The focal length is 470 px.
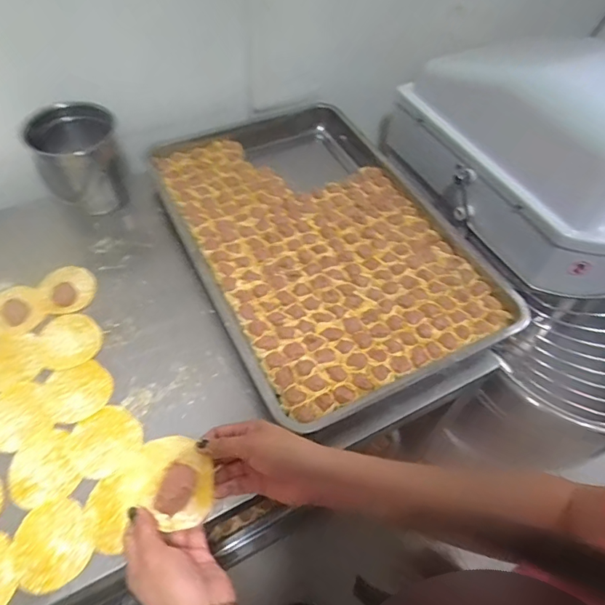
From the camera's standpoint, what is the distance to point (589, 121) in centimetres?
75.2

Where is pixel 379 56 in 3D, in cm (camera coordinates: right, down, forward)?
(17.3, -55.5, 104.8)

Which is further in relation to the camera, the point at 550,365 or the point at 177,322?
the point at 550,365

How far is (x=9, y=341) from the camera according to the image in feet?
2.054

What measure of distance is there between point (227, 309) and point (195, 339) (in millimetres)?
65

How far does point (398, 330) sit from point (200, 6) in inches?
24.52

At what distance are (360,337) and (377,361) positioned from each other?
0.040 m

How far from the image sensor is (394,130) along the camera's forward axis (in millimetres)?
973

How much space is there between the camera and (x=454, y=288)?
674mm

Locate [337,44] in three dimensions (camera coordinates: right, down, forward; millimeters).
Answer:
(85, -624, 1125)

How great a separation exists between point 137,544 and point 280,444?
0.139 m

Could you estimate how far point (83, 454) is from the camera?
54.6 cm

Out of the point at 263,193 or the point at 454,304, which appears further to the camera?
the point at 263,193

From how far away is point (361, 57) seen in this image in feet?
3.639

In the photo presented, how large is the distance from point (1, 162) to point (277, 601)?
1198 mm

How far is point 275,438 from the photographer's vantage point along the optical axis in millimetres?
412

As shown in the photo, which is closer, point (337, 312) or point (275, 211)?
point (337, 312)

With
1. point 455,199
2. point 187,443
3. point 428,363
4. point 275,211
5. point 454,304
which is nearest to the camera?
point 187,443

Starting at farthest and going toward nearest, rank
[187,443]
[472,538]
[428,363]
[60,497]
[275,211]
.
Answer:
[275,211]
[428,363]
[60,497]
[187,443]
[472,538]

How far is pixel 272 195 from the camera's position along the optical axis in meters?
0.779

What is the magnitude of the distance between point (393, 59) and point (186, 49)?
1.540 ft

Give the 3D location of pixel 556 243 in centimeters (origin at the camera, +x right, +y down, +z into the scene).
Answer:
(38.0, -8.8, 69.6)

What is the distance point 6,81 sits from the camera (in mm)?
722
